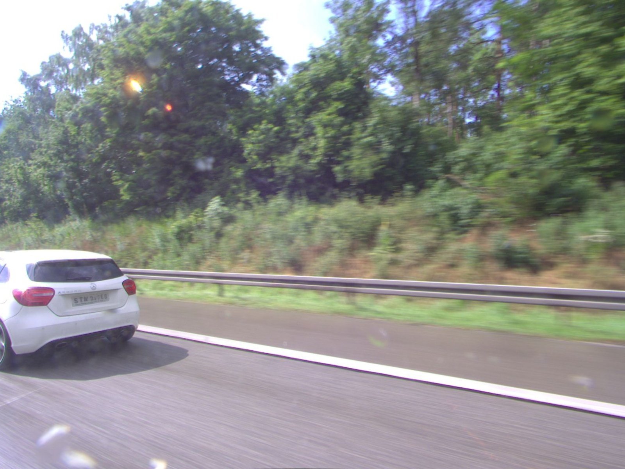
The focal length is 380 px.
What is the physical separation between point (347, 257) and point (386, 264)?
143cm

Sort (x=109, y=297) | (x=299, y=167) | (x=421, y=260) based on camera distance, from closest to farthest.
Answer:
(x=109, y=297), (x=421, y=260), (x=299, y=167)

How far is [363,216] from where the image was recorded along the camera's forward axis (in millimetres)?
12847

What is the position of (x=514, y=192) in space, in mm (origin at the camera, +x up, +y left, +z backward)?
(1215, -6009, -11709)

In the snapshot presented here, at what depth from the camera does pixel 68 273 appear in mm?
4398

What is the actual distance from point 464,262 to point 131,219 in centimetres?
1810

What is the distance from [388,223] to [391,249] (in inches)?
53.2

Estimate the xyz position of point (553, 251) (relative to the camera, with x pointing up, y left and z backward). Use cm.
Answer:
(-41, -620, -1012)

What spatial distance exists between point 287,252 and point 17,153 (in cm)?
3435

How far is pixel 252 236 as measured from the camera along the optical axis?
50.5 ft

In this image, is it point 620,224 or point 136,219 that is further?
point 136,219

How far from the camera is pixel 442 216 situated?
12137 millimetres

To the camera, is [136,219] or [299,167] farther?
[136,219]

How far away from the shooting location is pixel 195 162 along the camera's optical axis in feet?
66.0

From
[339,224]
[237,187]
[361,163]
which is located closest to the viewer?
[339,224]

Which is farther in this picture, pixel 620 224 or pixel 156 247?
pixel 156 247

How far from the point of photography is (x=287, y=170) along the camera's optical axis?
16624mm

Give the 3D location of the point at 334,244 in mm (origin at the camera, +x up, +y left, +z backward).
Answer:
(-316, -766, -13215)

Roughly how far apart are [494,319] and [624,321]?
2585 millimetres

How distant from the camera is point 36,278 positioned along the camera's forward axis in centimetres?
441

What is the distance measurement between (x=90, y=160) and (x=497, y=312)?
79.3 ft

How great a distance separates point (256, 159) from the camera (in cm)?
1823

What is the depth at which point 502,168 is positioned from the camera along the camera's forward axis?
13783 millimetres
